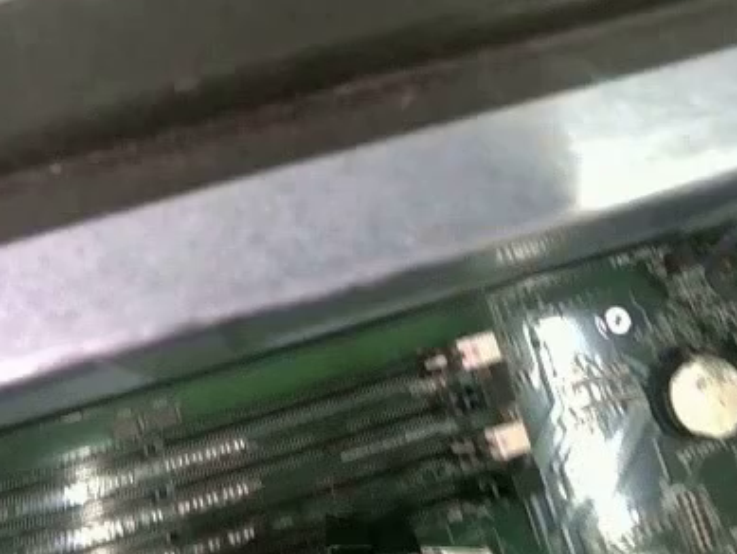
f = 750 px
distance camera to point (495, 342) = 17.9 centimeters
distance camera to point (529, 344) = 19.2 centimeters
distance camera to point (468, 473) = 18.2 centimeters
